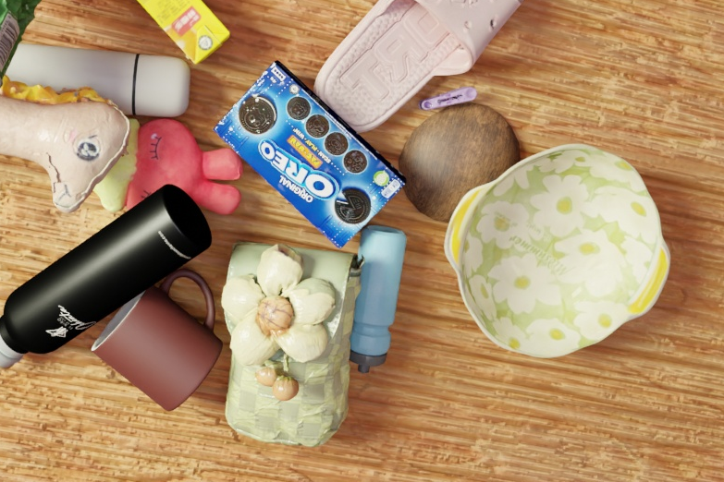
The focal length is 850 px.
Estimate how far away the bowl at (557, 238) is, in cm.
74.4
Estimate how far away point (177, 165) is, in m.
0.692
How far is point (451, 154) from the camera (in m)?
0.741
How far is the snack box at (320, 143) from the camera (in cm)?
71.5
